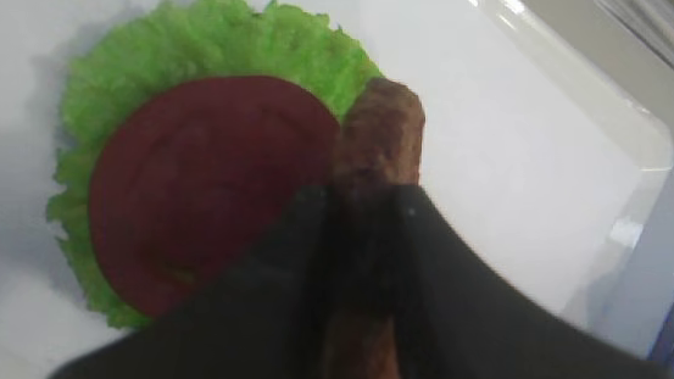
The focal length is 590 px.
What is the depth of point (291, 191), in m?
0.195
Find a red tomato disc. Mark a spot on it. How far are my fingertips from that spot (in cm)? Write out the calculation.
Where the fingertips would meet: at (360, 230), depth ≈ 12.2 cm
Red tomato disc: at (204, 168), depth ≈ 18.4 cm
Ahead = object depth − fingertip depth = 18.4 − 12.2 = 6.2 cm
Right of the fingertips ≈ -4.9 cm
Down from the fingertips ≈ -0.6 cm
Total distance = √(ahead² + right² + down²) = √(6.2² + (-4.9)² + (-0.6)²) = 7.9 cm
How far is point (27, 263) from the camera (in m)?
0.191
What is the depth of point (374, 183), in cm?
11.5
